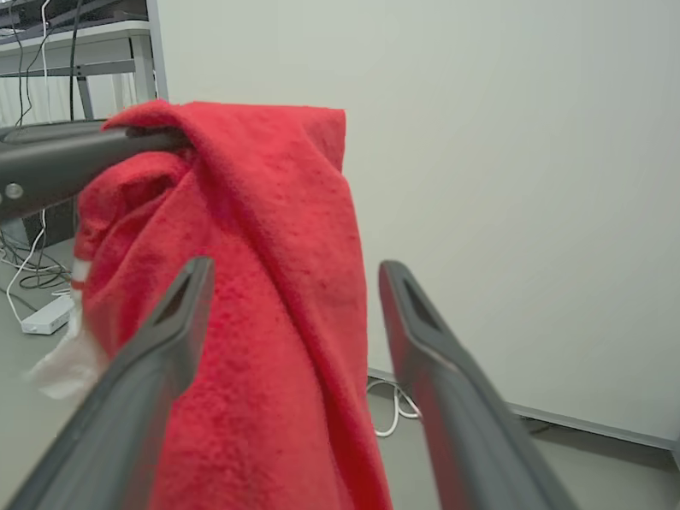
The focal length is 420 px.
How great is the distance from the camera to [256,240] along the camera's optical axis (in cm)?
13.3

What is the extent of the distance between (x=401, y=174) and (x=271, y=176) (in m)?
0.576

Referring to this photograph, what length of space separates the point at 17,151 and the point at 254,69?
674 millimetres

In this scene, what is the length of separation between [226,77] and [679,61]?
0.660m

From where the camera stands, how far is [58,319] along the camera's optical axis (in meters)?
1.115

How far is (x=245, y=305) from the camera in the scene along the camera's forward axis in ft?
0.422

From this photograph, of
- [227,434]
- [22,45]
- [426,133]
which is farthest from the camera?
[22,45]

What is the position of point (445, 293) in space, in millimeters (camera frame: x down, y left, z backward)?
(67, -177, -735)

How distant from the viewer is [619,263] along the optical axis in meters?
0.624

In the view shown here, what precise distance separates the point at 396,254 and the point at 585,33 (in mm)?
403

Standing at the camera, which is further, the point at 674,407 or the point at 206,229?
the point at 674,407

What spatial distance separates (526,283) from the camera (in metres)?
0.682

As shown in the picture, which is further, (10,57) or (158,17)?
(10,57)

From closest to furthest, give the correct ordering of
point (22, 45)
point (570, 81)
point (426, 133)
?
point (570, 81)
point (426, 133)
point (22, 45)

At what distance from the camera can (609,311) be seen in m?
0.651

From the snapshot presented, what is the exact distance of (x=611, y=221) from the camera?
60.9cm

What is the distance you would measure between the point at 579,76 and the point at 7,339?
140.0 centimetres

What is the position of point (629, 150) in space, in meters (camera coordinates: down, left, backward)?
(-0.137, -0.376, -0.572)

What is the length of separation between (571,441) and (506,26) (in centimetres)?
70.2

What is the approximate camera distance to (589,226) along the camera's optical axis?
2.036ft

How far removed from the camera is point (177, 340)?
0.249 ft

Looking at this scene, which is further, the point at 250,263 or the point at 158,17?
the point at 158,17

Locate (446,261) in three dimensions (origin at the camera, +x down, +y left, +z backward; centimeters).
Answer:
(1.1, -17.5, -71.5)
